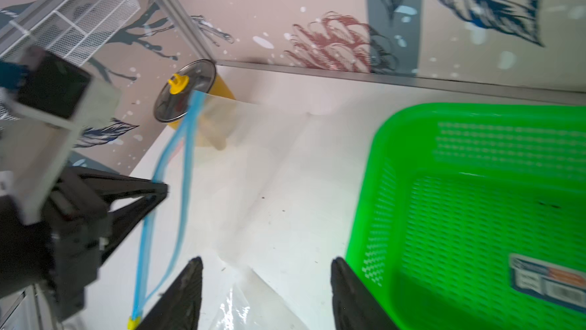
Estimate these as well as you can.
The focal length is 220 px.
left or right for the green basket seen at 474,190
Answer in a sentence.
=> In the photo, the green basket seen at 474,190 is found to the right of the gripper.
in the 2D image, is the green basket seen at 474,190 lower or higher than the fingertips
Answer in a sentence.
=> In the 2D image, the green basket seen at 474,190 appears higher than the fingertips.
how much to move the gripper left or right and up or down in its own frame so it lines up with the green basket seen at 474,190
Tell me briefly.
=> It's 0.265 m right and 0.091 m down.
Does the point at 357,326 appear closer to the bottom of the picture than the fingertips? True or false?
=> True.
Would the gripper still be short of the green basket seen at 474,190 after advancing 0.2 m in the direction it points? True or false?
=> False.
